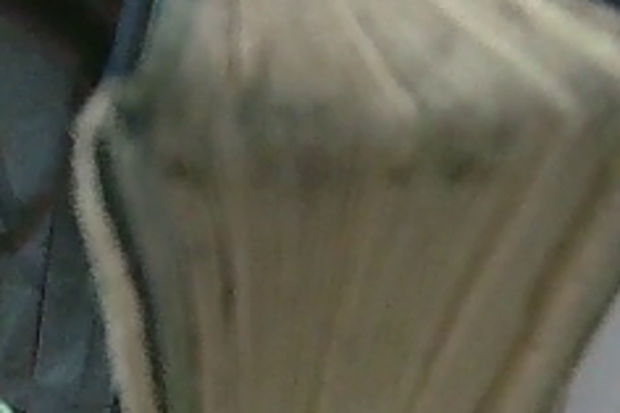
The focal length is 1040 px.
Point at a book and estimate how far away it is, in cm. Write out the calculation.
Pixel: (395, 122)
Opposite edges: (74, 158), (614, 291)
Apparent span = sqrt((614 - 74)**2 + (291 - 158)**2) = 556 px
Real span ~ 2.8 cm
Distance = focal length * real span / apparent span = 1040 * 2.8 / 556 = 5.2 cm
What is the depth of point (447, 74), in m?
0.05
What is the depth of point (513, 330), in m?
0.05
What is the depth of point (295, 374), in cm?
5.0
